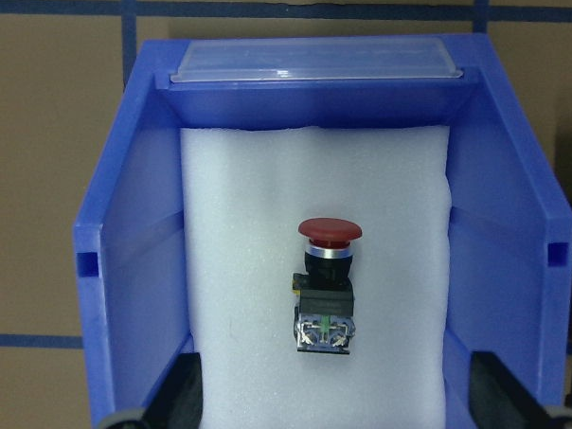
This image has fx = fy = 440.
From the lens, the red button is about 0.25 m away.
